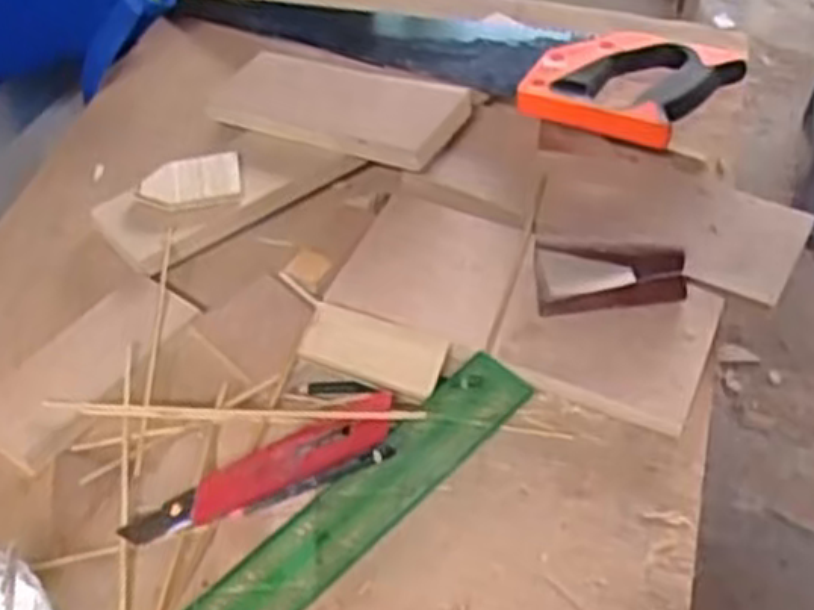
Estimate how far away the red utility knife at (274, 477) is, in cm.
64.7
